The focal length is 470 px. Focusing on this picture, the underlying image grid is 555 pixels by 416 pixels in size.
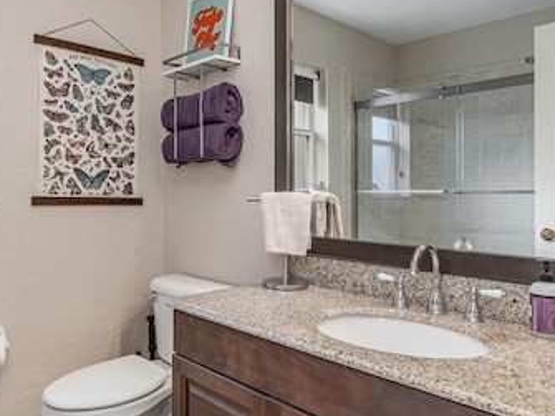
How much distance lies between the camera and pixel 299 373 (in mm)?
1133

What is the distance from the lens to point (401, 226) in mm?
1541

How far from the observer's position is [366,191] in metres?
1.63

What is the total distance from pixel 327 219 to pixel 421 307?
449 mm

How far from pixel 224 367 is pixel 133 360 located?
0.89m

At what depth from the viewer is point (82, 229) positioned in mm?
2180

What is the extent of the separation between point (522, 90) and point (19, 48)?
1.94 metres

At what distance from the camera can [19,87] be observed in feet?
6.35

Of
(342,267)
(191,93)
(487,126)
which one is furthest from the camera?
(191,93)

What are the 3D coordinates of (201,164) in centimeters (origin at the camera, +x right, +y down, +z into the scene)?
(-38, -22, 224)

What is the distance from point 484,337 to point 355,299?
0.47 metres

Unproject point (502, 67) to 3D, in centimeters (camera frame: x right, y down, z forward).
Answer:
(62, -40, 132)

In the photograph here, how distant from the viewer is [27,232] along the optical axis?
200cm

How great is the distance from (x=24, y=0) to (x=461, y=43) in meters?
1.81

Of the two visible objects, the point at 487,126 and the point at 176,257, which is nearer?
the point at 487,126

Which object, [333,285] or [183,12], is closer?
[333,285]

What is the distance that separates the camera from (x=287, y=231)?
169cm

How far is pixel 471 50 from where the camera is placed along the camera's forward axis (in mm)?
1386

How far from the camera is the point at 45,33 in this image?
200 centimetres

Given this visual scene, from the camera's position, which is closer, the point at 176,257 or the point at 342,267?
the point at 342,267

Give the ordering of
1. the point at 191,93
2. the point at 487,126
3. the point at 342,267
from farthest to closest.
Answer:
the point at 191,93, the point at 342,267, the point at 487,126

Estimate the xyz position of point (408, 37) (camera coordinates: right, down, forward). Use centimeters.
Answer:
(42, -56, 152)

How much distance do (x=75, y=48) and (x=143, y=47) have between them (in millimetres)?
381
